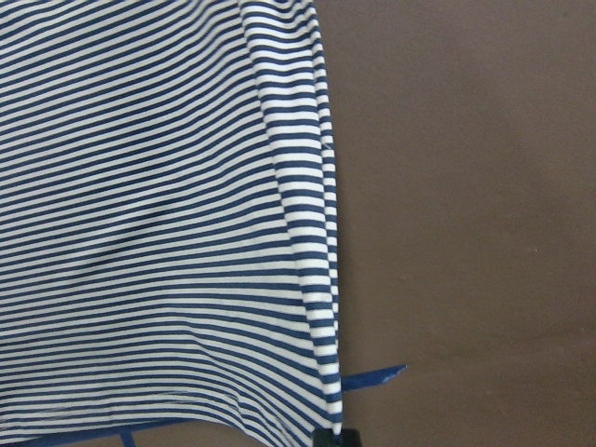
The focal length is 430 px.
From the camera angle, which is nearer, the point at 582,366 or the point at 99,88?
the point at 582,366

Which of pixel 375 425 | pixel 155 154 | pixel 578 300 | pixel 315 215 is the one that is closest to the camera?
pixel 315 215

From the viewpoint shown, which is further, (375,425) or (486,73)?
(375,425)

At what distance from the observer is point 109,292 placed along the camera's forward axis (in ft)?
1.031

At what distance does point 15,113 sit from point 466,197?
331 mm

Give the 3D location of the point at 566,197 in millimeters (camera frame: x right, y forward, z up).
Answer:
(146, 235, 13)

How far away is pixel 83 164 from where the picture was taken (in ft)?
1.029

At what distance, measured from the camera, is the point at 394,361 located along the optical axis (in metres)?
0.266

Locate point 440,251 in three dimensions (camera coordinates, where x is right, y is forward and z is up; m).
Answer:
(0.083, 0.252, -0.017)

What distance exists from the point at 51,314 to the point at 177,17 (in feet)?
0.784

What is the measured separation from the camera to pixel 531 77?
231mm

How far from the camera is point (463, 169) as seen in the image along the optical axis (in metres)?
0.245

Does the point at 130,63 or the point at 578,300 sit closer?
the point at 578,300

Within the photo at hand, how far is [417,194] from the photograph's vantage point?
251mm

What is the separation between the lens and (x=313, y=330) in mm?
198

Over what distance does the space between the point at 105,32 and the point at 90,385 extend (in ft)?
0.859

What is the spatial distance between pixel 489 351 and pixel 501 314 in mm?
24

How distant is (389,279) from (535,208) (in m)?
0.090

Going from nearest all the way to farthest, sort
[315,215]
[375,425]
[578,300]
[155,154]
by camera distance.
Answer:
[315,215]
[578,300]
[375,425]
[155,154]

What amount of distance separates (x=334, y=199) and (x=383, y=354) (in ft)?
0.332

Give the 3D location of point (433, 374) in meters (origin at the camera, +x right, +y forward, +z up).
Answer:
(0.081, 0.261, -0.093)

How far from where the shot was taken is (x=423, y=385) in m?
0.263

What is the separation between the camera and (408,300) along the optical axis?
26.0cm
